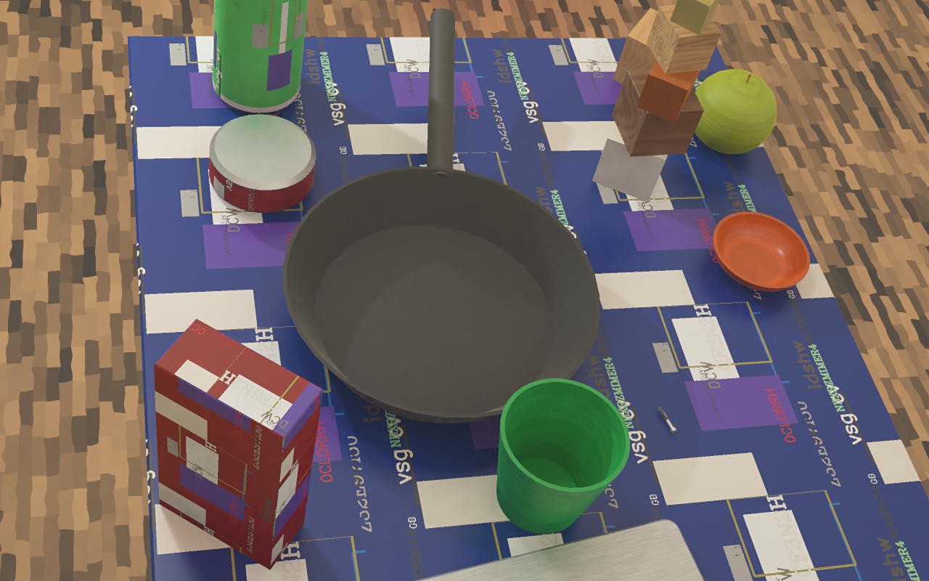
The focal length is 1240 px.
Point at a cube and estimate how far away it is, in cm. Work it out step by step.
Location: (650, 126)
Edges: (616, 102), (692, 135)
Span in the image = sqrt((692 - 616)^2 + (135 - 102)^2) = 83 px
Real span ≈ 7.0 cm
Distance from the camera = focal length * real span / span in the image = 1240 * 7.0 / 83 = 104.6 cm
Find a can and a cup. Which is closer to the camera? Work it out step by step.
Can: pixel (262, 163), depth ≈ 98.5 cm
Cup: pixel (557, 452), depth ≈ 88.5 cm
Depths: 88.5 < 98.5
Closer: cup
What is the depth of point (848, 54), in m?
2.61
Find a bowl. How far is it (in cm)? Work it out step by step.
Location: (760, 251)
Edges: (714, 236), (809, 268)
Span in the image = sqrt((809 - 714)^2 + (268 - 236)^2) = 100 px
Real span ≈ 8.3 cm
Distance from the camera = focal length * real span / span in the image = 1240 * 8.3 / 100 = 102.9 cm
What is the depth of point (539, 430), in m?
0.87
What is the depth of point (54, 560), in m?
1.62
